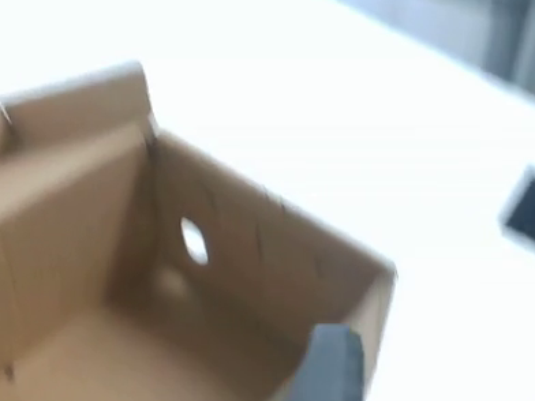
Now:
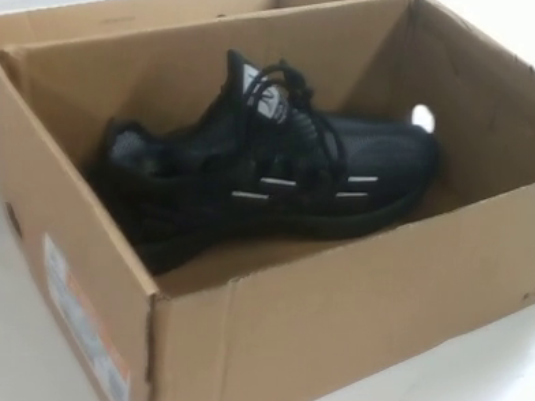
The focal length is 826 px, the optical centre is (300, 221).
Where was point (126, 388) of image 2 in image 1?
out of view
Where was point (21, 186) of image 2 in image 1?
out of view
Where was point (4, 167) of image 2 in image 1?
out of view
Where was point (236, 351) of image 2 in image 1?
out of view
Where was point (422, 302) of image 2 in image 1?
out of view
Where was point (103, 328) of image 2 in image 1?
out of view
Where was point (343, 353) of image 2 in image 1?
out of view
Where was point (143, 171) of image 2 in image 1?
out of view
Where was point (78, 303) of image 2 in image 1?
out of view
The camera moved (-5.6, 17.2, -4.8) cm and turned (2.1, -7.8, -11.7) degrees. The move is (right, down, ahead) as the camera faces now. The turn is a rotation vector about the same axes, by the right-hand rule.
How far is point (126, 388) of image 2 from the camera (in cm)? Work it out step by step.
In image 1: out of view, so can't triangulate
Depth by eye ≈ 39.7 cm
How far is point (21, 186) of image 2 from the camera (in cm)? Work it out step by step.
In image 1: out of view, so can't triangulate
Depth by eye ≈ 47.1 cm
